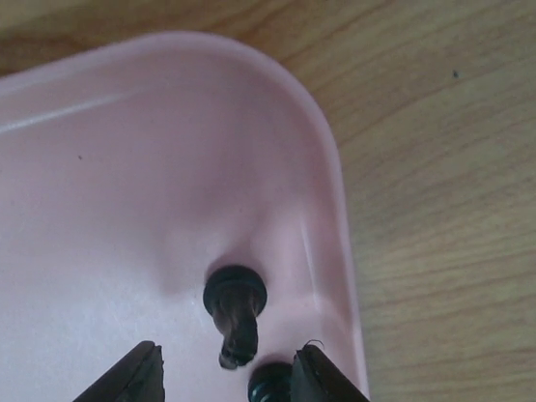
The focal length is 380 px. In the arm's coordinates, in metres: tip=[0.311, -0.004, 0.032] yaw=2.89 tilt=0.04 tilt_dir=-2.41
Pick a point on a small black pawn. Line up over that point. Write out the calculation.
Small black pawn: at (270, 381)
Going straight down, the gripper lands at: (231, 365)
Gap right in the picture ≈ 0.013 m
Gap up in the picture ≈ -0.022 m
Picture right, in the arm's axes = (cos(yaw), sin(yaw)) = (cos(2.89), sin(2.89)) = (-0.969, 0.249)
Picture up, in the arm's axes = (-sin(yaw), cos(yaw)) = (-0.249, -0.969)
Move = gap right × picture right + gap up × picture up = 0.013 × (-0.969, 0.249) + (-0.022) × (-0.249, -0.969) = (-0.007, 0.025) m
Goal = tip + move = (0.311, -0.004) + (-0.007, 0.025) = (0.304, 0.021) m
Distance to move = √((-0.007)² + 0.025²) = 0.026 m
Lined up before the move (within 0.02 m)? 0.026 ≥ 0.02, so no
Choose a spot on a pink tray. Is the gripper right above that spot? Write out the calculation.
Pink tray: at (88, 181)
Going straight down, the gripper lands at: (231, 365)
Gap right in the picture ≈ -0.036 m
Gap up in the picture ≈ 0.042 m
Picture right, in the arm's axes = (cos(yaw), sin(yaw)) = (cos(2.89), sin(2.89)) = (-0.969, 0.249)
Picture up, in the arm's axes = (-sin(yaw), cos(yaw)) = (-0.249, -0.969)
Move = gap right × picture right + gap up × picture up = -0.036 × (-0.969, 0.249) + 0.042 × (-0.249, -0.969) = (0.024, -0.050) m
Goal = tip + move = (0.311, -0.004) + (0.024, -0.050) = (0.335, -0.054) m
Distance to move = √(0.024² + (-0.050)²) = 0.055 m
Lined up (within 0.02 m)? 0.055 ≥ 0.02, so no
